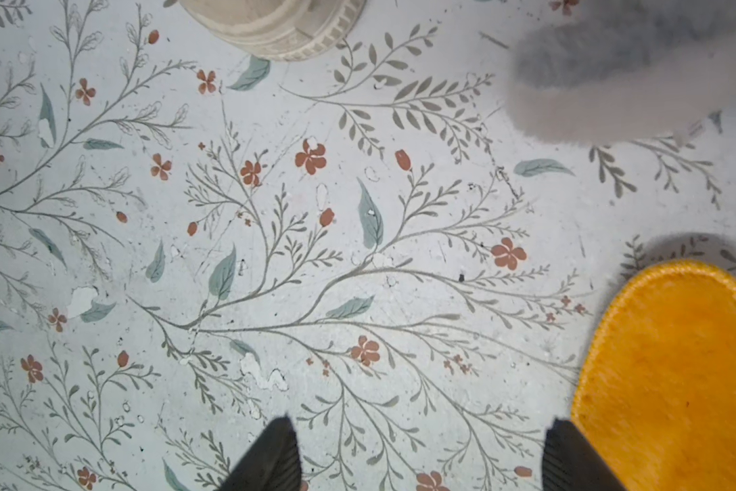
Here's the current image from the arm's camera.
**Question:** Which side of the fuzzy orange insole is its near side to the gripper, right or left, as the camera sees it?
A: right B: left
**Answer:** B

**Question:** Moving sideways at a steady speed, the fuzzy orange insole would exit the picture quickest by heading which way, left or right?
A: left B: right
**Answer:** B

